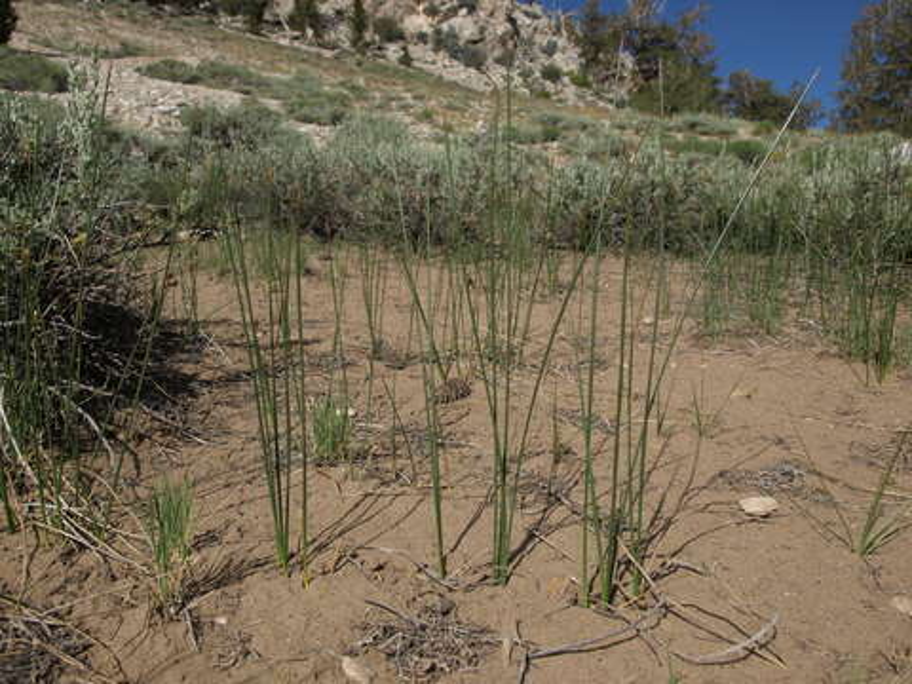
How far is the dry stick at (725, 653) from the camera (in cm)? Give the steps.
Edge pixels: (674, 657), (778, 621)
Physical span ≈ 15.7 cm
Apparent span = √((778 - 674)² + (657 - 621)²) = 110 px
Focal length ≈ 700 px
Distance = focal length · physical span / apparent span = 700 · 15.7 / 110 = 99.9 cm
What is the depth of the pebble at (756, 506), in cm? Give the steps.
Edge pixels: (738, 508), (779, 504)
Physical span ≈ 8.1 cm
Apparent span = √((779 - 738)² + (508 - 504)²) = 41 px
Distance = focal length · physical span / apparent span = 700 · 8.1 / 41 = 138.3 cm
